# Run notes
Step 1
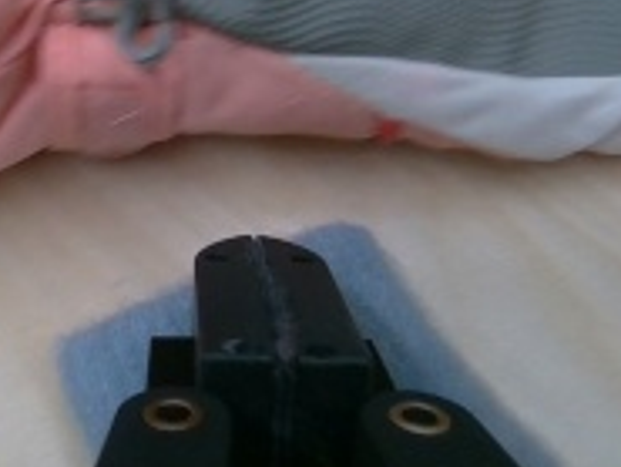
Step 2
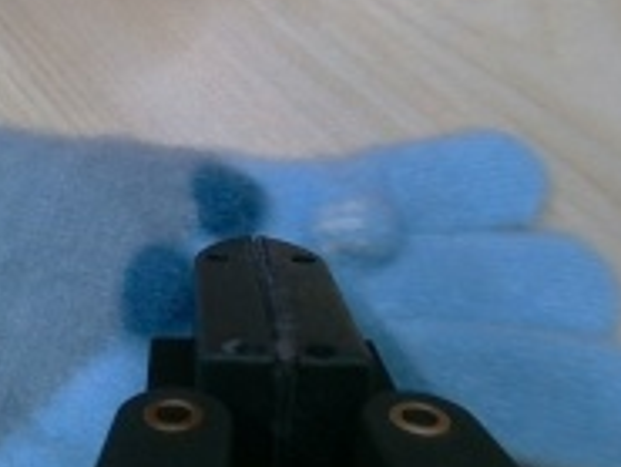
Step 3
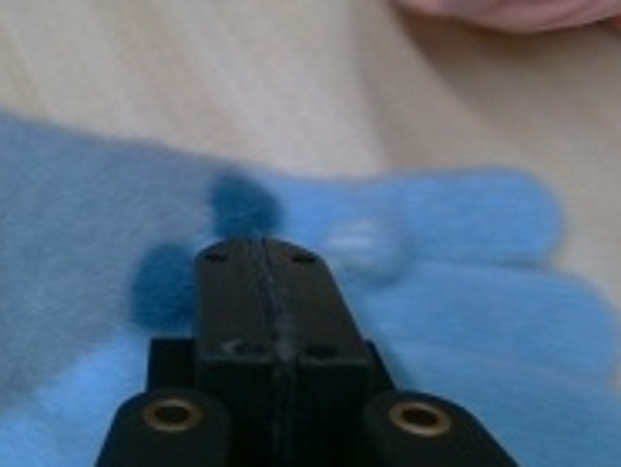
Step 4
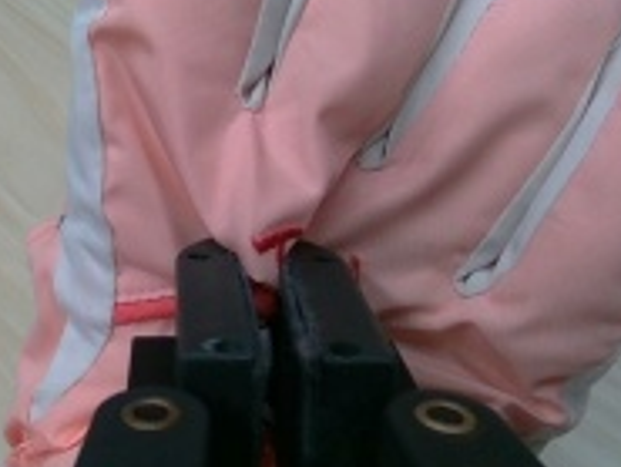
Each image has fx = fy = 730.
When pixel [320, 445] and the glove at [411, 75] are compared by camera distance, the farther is the glove at [411, 75].
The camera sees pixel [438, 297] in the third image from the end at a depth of 12.5 centimetres.
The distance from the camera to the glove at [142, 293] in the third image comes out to 11.9 centimetres.
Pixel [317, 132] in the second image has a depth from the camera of 13.4 centimetres.
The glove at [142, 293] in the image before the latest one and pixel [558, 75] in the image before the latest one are 8.9 centimetres apart.
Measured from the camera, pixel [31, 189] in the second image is 12.4 centimetres away.
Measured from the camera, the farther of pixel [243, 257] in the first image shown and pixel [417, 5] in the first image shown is pixel [417, 5] in the first image shown.
